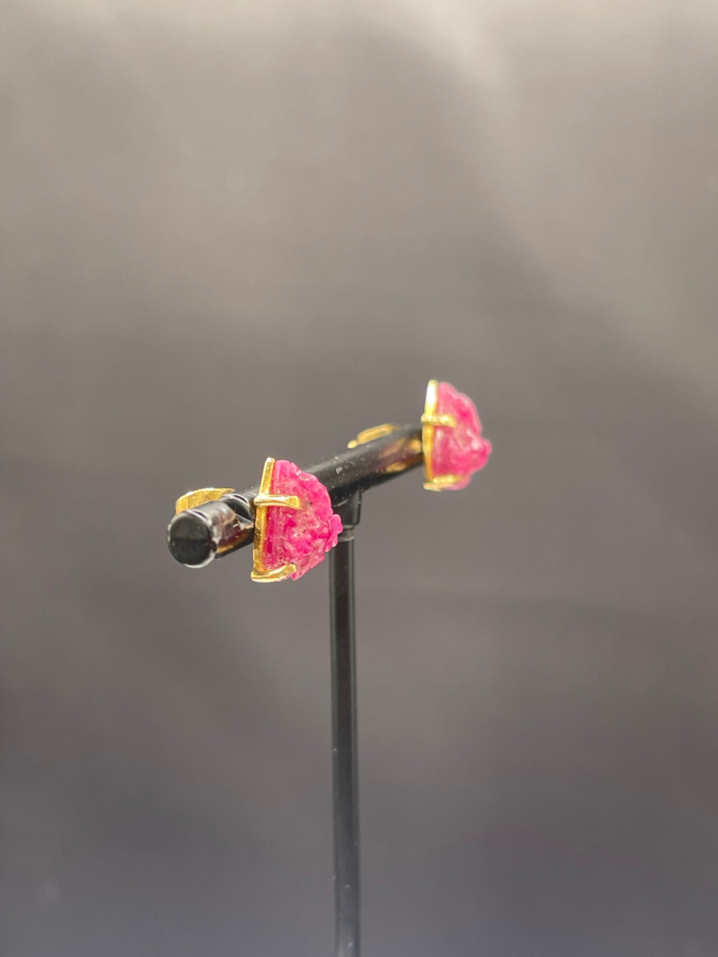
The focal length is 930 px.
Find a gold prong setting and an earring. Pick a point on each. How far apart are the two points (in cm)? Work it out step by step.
Gold prong setting: at (261, 526), depth ~ 9.9 cm
Earring: at (291, 523), depth ~ 10.0 cm
Difference across the image ~ 0.3 cm
Depth difference = 10.0 - 9.9 = 0.1 cm
Total distance = sqrt(difference across the image**2 + depth difference**2) = sqrt(0.3**2 + 0.1**2) = 0.3 cm
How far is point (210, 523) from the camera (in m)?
0.092
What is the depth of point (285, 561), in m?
0.101
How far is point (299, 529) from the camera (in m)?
0.101
